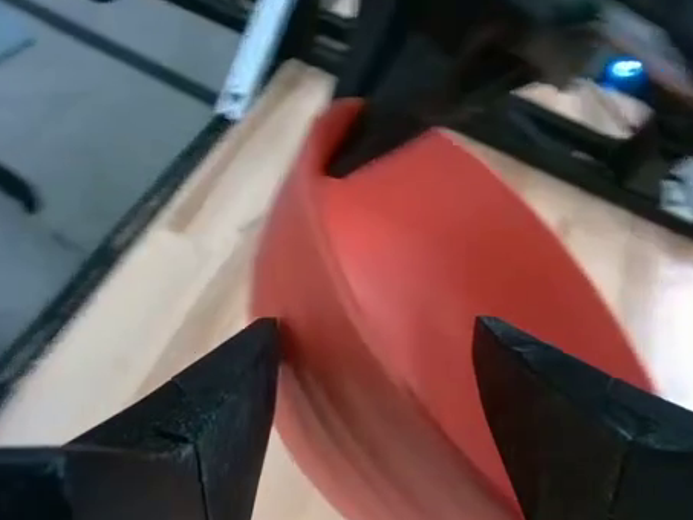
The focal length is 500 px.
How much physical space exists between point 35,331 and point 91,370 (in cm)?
4.0

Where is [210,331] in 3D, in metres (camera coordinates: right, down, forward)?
(-0.092, 0.048, 0.334)

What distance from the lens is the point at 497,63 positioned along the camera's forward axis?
135 millimetres

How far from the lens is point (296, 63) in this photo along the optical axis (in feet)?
1.624

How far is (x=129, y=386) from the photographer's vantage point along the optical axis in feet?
0.997

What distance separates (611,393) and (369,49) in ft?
0.352

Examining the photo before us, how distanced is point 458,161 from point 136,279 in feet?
0.800

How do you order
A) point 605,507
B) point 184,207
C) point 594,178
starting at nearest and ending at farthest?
point 605,507 → point 184,207 → point 594,178

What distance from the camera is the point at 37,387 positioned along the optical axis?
0.953 ft

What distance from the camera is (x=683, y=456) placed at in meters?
0.054

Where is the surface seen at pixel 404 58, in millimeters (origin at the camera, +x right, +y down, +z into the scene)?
(16, -56, 138)

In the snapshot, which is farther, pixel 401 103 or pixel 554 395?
pixel 401 103

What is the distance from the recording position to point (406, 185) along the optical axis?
0.188 meters

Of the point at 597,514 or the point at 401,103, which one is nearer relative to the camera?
the point at 597,514

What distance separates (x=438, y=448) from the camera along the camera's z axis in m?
0.091

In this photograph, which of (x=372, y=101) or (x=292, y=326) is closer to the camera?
(x=292, y=326)

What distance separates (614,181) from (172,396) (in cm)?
50.3

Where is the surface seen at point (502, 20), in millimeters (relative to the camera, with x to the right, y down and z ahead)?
(39, -59, 123)

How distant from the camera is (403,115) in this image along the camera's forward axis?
0.146 meters

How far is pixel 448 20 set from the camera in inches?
5.09

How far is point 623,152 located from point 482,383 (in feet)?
1.472

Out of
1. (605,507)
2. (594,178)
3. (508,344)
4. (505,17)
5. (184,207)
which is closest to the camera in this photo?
(605,507)

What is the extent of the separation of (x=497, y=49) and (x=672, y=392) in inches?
14.90
